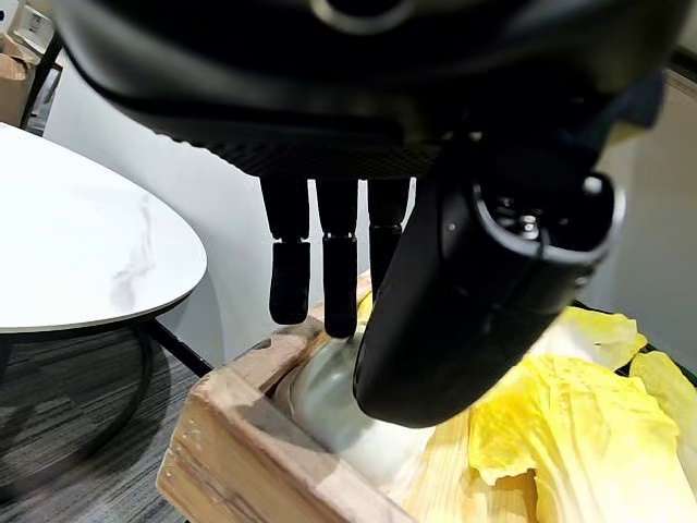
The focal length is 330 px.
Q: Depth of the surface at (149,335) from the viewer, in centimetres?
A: 96.8 centimetres, roughly.
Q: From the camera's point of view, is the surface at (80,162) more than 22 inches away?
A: Yes.
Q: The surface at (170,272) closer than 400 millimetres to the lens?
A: No.
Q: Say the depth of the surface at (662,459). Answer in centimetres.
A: Its depth is about 15.9 centimetres.
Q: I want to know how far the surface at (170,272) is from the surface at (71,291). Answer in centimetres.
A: Roughly 17.6 centimetres in a straight line.
